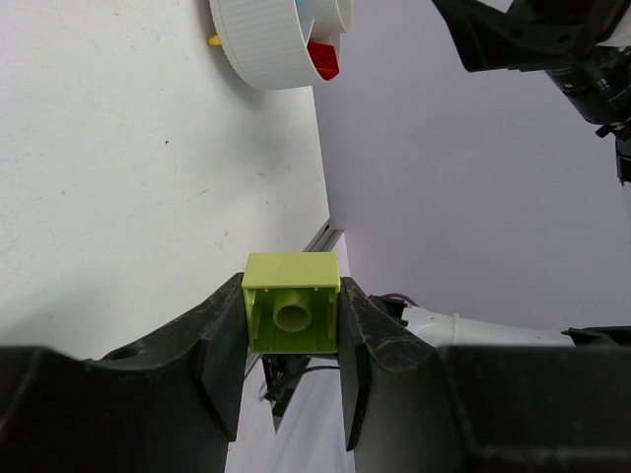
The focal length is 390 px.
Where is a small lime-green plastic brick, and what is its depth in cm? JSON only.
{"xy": [290, 288], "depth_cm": 13.1}
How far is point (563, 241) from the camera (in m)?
0.660
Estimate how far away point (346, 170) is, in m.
0.727
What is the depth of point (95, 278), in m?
0.246
